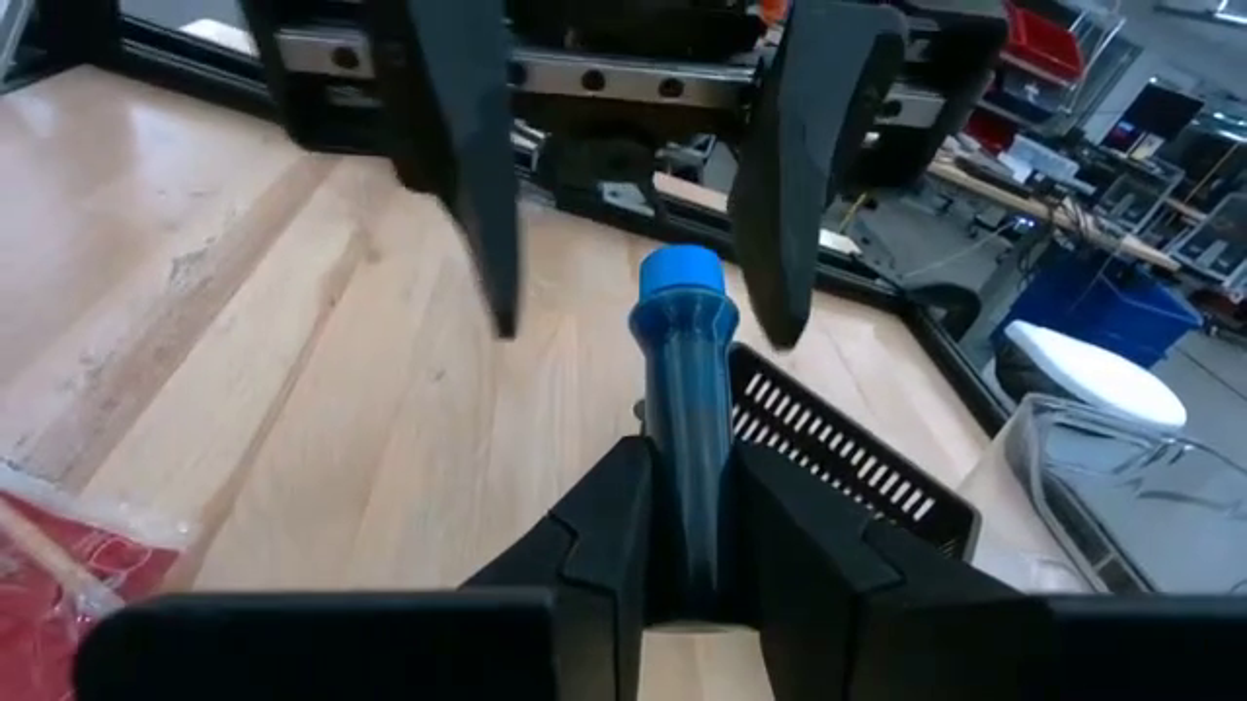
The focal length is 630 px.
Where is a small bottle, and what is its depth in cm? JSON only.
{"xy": [682, 320], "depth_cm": 11.0}
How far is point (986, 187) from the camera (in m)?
2.226
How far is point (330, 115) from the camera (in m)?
0.170
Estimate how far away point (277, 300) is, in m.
0.329
